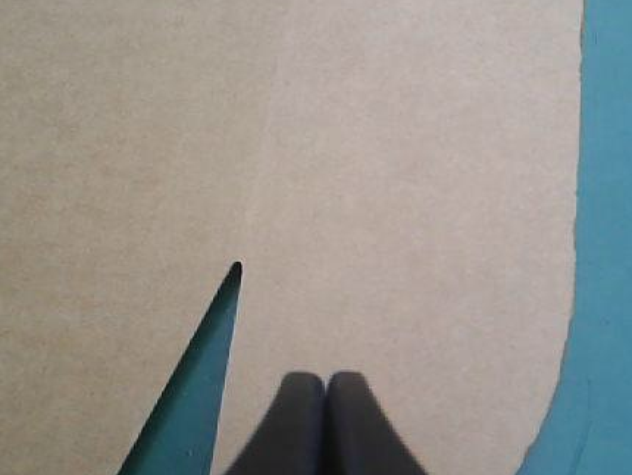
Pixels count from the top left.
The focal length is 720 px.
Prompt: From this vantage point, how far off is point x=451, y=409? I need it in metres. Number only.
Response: 0.190

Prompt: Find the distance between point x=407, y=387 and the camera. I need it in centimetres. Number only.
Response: 19.2

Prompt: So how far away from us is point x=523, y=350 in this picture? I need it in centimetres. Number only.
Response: 19.5

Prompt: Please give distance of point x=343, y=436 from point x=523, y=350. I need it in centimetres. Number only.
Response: 11.2

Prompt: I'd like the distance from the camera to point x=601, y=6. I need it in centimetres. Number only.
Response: 24.0

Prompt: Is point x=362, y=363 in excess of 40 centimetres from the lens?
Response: no

